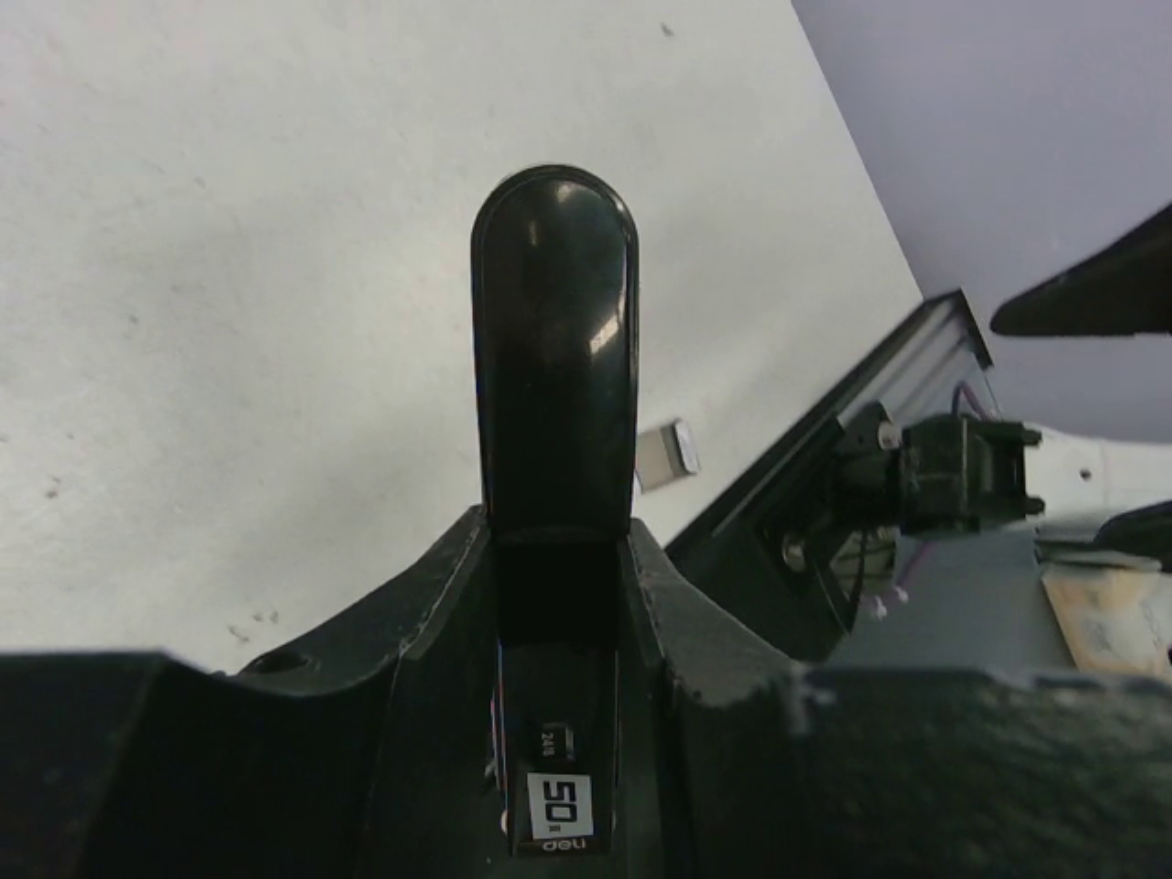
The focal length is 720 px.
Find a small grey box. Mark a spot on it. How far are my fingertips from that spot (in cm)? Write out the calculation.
Where the fingertips would meet: at (558, 530), depth ≈ 14.9 cm
Small grey box: at (669, 451), depth ≈ 49.7 cm
Forward = object depth - fingertip depth = 49.7 - 14.9 = 34.8 cm
Right of the fingertips ≈ 6.5 cm
Down from the fingertips ≈ -1.5 cm
Total distance = √(forward² + right² + down²) = √(34.8² + 6.5² + (-1.5)²) = 35.4 cm
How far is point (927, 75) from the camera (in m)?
0.652
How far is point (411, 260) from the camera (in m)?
0.410
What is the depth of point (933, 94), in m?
0.658
